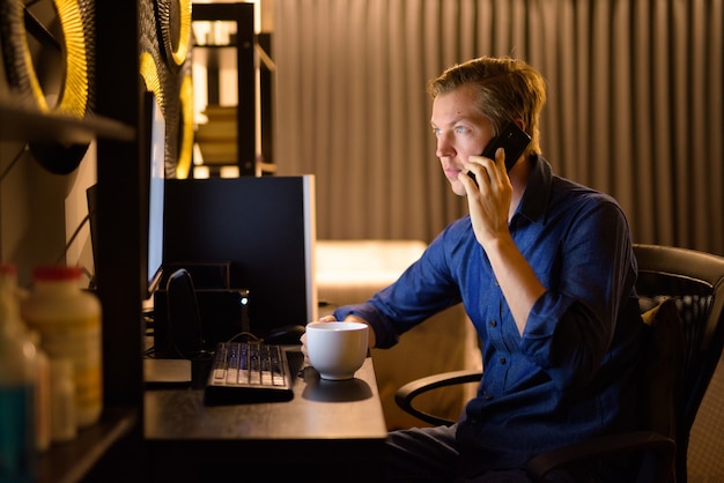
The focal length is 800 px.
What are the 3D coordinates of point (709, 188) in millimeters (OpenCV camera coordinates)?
(1918, -290, 4430)

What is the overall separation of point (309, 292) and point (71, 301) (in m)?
1.08

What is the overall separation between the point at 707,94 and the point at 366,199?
76.5 inches

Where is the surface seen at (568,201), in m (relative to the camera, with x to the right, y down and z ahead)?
(0.39, -0.08, 1.52)

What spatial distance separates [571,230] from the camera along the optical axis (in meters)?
1.45

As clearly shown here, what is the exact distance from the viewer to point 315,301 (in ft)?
6.27

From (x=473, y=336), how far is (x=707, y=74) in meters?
2.51

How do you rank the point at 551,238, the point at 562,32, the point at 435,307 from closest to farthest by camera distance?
the point at 551,238
the point at 435,307
the point at 562,32

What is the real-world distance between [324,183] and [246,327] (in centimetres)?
273

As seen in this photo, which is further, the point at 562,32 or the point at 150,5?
the point at 562,32

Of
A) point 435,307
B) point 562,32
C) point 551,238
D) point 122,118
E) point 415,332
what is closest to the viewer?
point 122,118

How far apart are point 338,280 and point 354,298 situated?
0.30 ft

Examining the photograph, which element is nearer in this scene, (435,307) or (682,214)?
(435,307)

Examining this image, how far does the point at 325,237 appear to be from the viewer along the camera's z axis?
14.4ft

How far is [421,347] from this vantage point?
262 cm

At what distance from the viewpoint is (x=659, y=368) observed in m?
1.38

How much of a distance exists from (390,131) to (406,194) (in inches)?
14.1

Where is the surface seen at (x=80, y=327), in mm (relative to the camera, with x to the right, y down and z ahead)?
(-291, 89, 829)

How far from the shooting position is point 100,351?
92 centimetres

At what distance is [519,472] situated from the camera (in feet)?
4.51

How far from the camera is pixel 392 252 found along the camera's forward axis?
4.20 meters

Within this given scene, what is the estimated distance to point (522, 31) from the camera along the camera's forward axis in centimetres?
434

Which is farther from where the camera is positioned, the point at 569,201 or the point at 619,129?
the point at 619,129
